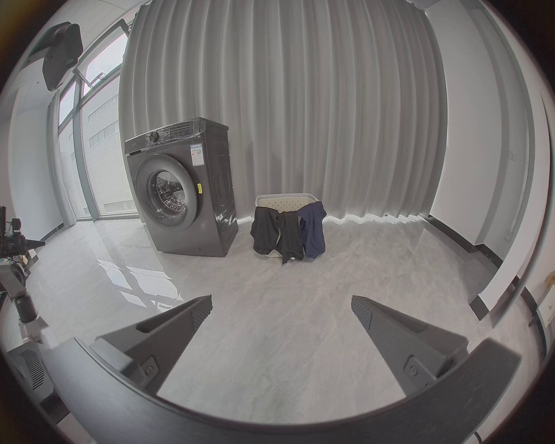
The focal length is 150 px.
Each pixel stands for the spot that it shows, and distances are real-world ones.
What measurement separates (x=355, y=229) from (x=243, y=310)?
1140 millimetres

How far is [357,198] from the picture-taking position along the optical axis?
1377 mm

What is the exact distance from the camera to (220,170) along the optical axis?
2.885 ft

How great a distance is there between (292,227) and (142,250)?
126.3 centimetres

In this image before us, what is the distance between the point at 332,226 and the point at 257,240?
816mm

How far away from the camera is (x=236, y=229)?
122.8 centimetres

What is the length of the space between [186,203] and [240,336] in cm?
71.7

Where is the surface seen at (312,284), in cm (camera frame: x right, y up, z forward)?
(18.7, -33.6, 77.3)

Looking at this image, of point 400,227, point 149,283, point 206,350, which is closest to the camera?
point 206,350

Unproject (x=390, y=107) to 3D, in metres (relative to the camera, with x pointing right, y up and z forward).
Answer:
(1.004, 1.020, 0.939)

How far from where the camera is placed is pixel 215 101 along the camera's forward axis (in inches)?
37.94

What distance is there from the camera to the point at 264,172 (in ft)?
4.231

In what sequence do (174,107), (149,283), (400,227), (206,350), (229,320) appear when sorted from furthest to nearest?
1. (400,227)
2. (174,107)
3. (149,283)
4. (229,320)
5. (206,350)

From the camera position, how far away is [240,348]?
0.476 metres

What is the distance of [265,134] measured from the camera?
45.12 inches

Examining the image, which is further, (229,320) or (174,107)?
(174,107)

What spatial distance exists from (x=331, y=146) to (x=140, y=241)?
192.3cm

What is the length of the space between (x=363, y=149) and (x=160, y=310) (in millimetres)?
1852

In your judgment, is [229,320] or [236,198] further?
[236,198]

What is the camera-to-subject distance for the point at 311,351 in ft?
1.518

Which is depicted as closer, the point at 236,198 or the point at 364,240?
the point at 364,240

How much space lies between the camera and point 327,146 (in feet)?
3.710

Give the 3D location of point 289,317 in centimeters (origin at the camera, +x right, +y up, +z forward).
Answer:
(5.2, -42.6, 60.5)
